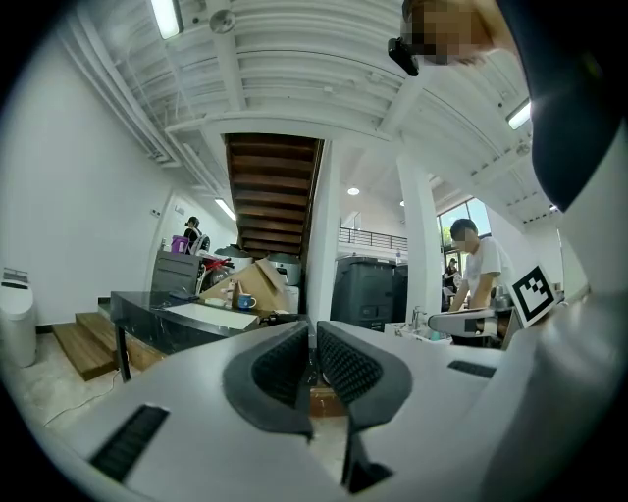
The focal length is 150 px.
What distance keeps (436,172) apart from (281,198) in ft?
7.395

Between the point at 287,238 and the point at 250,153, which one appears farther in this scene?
the point at 287,238

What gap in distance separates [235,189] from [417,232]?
98.66 inches

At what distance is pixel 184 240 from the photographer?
110.5 cm

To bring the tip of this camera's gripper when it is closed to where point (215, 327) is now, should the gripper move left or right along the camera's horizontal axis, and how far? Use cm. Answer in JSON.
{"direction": "left", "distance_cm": 36.8}

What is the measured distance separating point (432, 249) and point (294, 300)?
1.404 m

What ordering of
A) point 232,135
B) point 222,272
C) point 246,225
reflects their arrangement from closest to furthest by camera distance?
point 222,272
point 232,135
point 246,225

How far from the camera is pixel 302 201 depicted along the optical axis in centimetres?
223.4

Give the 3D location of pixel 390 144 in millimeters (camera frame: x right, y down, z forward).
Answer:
(872, -1240, 1387)

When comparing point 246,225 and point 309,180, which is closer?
point 309,180

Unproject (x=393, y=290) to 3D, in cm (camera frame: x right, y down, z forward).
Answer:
(83.2, 41.6, 142.1)

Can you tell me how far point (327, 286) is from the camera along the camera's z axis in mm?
1165

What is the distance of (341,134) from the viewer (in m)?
1.386

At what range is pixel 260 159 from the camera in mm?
1796

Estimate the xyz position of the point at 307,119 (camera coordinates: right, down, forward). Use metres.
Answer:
(-0.074, -1.376, 1.233)

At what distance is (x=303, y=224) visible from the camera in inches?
97.89

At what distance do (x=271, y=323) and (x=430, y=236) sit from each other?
1414mm

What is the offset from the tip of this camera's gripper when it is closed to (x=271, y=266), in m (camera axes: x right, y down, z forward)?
(-0.387, 0.077, 1.148)

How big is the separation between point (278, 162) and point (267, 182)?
0.336m

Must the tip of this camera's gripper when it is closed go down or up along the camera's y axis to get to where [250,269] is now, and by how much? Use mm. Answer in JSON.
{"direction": "down", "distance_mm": 59}

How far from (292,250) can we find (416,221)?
2.231 metres

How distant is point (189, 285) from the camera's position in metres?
0.933

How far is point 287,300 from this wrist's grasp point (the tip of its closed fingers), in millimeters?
1213

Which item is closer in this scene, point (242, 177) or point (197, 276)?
point (197, 276)

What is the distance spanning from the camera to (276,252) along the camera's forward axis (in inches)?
114.29

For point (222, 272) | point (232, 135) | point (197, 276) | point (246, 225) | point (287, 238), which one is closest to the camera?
point (197, 276)

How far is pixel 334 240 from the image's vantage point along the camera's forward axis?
1.248m
